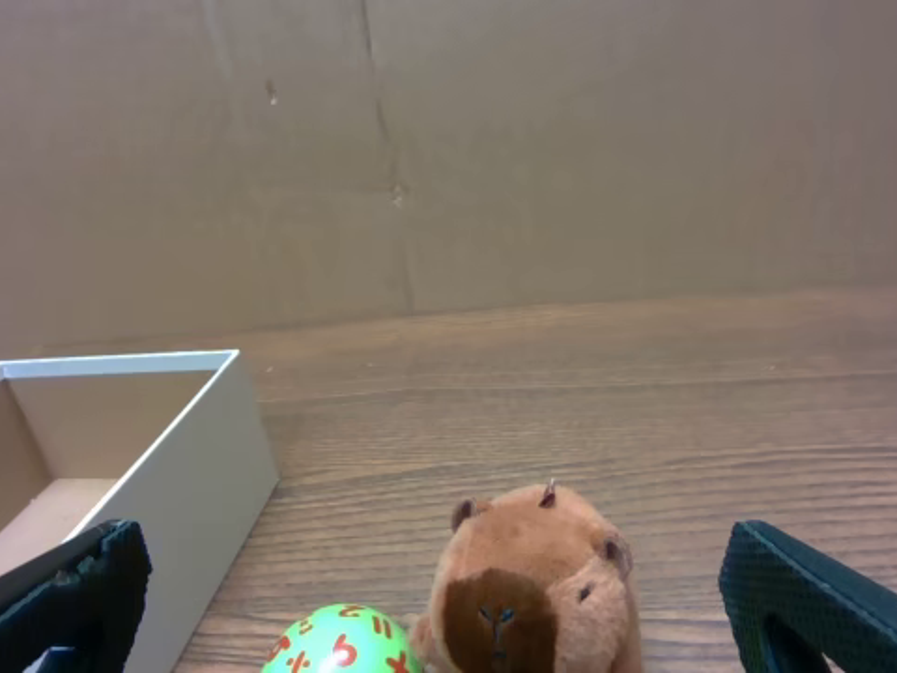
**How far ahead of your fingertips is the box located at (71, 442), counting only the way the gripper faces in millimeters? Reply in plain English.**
290 millimetres along the approach axis.

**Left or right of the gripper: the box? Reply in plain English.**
Left, no doubt.

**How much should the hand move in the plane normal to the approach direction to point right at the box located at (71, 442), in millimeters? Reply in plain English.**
Go 258 millimetres left and 181 millimetres down.

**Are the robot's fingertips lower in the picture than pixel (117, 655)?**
No.

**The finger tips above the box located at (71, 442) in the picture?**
No.

